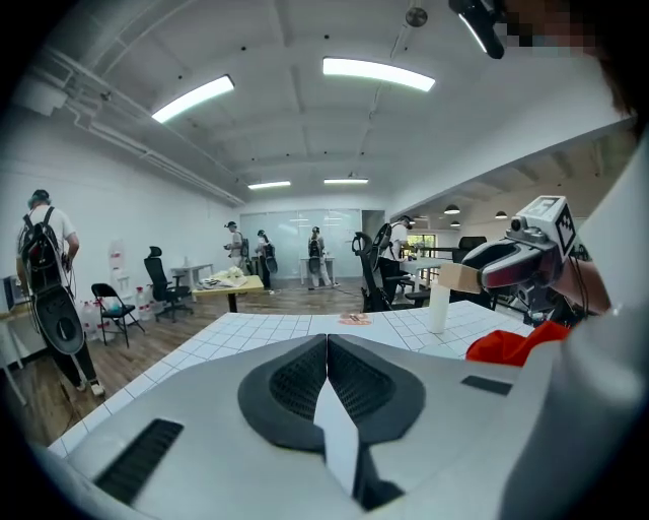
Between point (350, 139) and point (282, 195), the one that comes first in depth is point (350, 139).
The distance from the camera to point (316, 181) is 5.14 meters.
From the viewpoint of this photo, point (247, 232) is 5.17 meters away.
